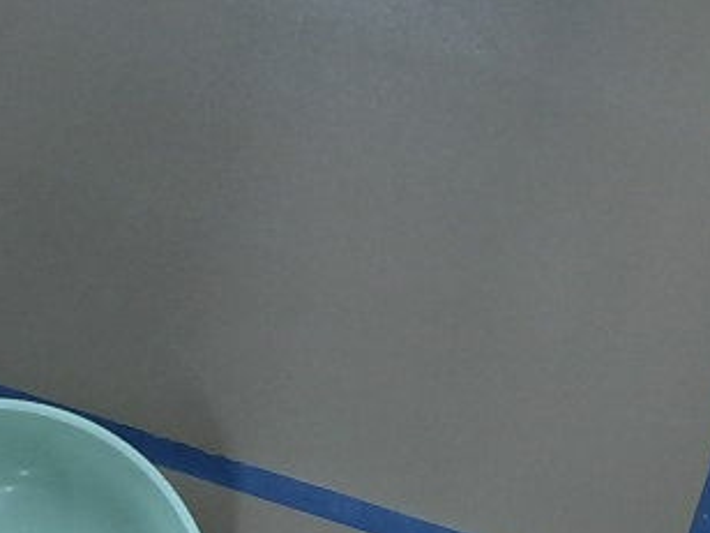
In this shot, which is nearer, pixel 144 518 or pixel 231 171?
pixel 144 518

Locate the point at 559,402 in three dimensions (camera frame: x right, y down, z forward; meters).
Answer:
(0.070, 0.047, 0.374)

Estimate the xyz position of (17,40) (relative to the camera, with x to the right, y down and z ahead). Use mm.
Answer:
(-116, -78, 363)

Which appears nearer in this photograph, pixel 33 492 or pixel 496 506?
pixel 33 492

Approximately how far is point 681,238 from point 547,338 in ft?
0.191

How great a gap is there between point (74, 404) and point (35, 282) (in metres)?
0.044

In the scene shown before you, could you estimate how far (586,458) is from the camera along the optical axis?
37.4 cm

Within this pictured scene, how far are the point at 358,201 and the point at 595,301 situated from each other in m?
0.089

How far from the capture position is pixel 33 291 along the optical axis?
0.358m

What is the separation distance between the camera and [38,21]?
36.4 cm

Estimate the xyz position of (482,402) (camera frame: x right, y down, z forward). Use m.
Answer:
(0.044, 0.047, 0.371)

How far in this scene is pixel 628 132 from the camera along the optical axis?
384mm

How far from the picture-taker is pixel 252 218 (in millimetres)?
367

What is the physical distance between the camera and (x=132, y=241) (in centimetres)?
36.2

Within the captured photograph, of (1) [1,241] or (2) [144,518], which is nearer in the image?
(2) [144,518]

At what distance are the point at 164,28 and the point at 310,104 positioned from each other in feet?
0.185

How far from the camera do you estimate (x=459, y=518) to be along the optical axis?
368mm

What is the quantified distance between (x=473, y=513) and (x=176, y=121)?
170mm

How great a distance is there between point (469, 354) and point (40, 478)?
0.151m

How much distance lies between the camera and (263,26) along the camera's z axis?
37.3 centimetres

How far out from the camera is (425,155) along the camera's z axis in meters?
0.375
